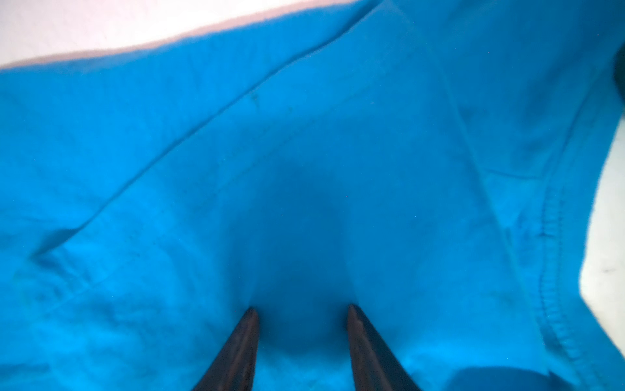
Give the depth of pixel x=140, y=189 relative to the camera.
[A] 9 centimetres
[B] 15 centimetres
A
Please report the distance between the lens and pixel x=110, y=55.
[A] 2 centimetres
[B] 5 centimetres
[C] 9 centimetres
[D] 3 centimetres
C
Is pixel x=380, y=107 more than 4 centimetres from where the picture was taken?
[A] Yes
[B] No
A
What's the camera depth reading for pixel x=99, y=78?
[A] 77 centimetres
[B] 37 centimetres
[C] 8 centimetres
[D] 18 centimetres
C
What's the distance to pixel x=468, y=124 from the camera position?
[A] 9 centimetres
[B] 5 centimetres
A
